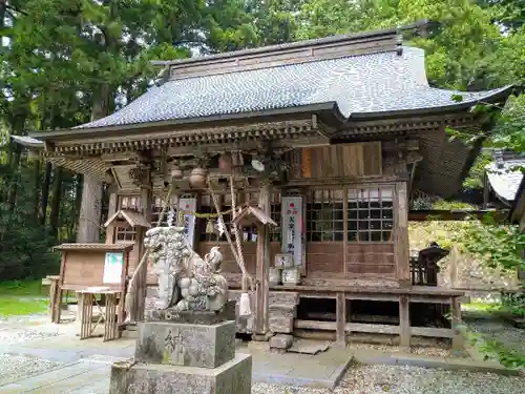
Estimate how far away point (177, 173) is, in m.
8.445
